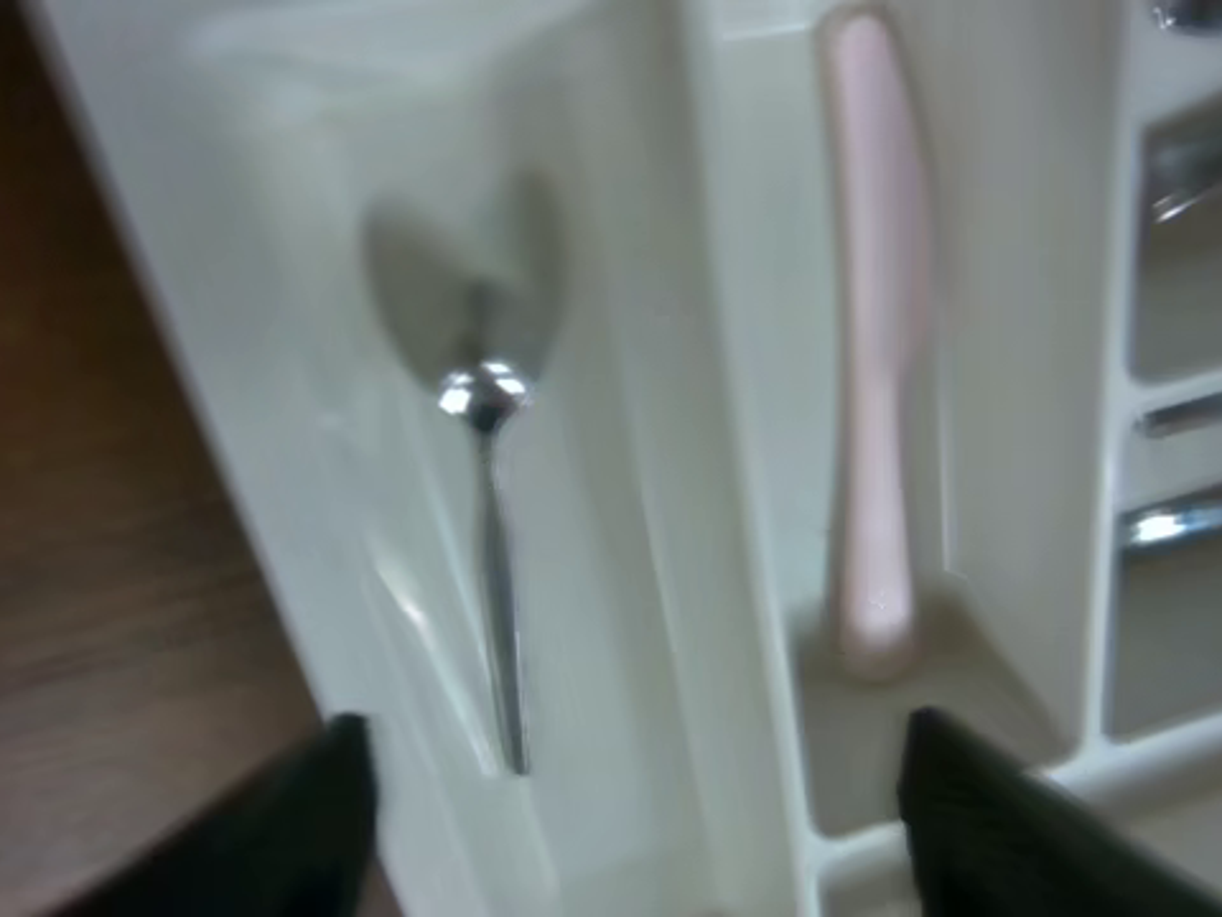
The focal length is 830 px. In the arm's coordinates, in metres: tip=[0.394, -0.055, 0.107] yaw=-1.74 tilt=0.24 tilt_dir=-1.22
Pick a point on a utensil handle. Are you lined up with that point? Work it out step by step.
Utensil handle: pixel (497, 546)
Going straight down, the gripper lands at: (542, 445)
Offset right in the image ≈ -0.012 m
Offset up in the image ≈ -0.026 m
Image right, in the arm's axes = (cos(yaw), sin(yaw)) = (cos(-1.74), sin(-1.74)) = (-0.168, -0.986)
Image up, in the arm's axes = (-sin(yaw), cos(yaw)) = (0.986, -0.168)
Move = offset right × image right + offset up × image up = -0.012 × (-0.168, -0.986) + (-0.026) × (0.986, -0.168) = (-0.024, 0.016) m
New position = tip + move = (0.394, -0.055) + (-0.024, 0.016) = (0.370, -0.039) m
Distance to move = √((-0.024)² + 0.016²) = 0.029 m
Lined up (within 0.02 m)? 0.029 ≥ 0.02, so no
